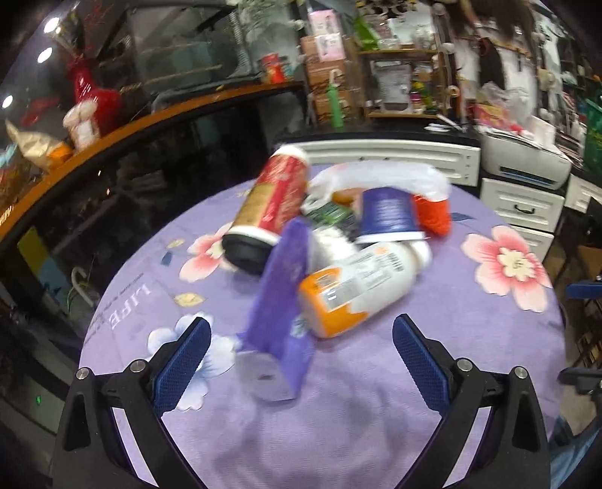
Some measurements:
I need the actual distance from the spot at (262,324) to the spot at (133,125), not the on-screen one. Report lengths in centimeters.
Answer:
The distance is about 56.5 cm.
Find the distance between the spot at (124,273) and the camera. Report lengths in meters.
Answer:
It's 0.390 m away.
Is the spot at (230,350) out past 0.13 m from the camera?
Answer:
Yes.
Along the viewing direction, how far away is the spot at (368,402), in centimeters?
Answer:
15.3 cm from the camera.
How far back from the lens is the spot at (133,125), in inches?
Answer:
About 14.9 in.
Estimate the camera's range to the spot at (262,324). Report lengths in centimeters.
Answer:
It's 14.5 cm away.
